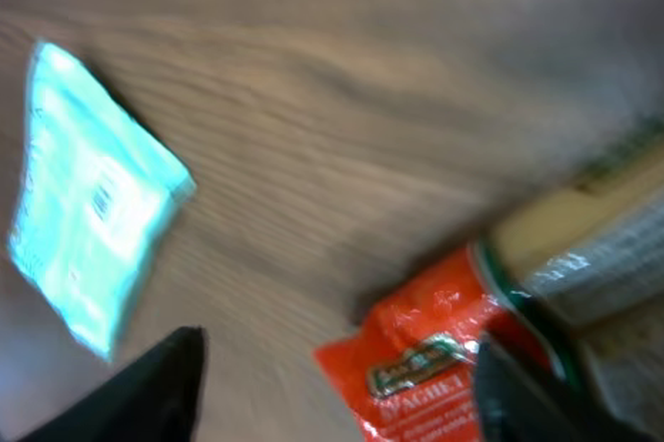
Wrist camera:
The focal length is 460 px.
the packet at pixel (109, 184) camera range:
179 mm
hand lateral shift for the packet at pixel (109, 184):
left 89 mm
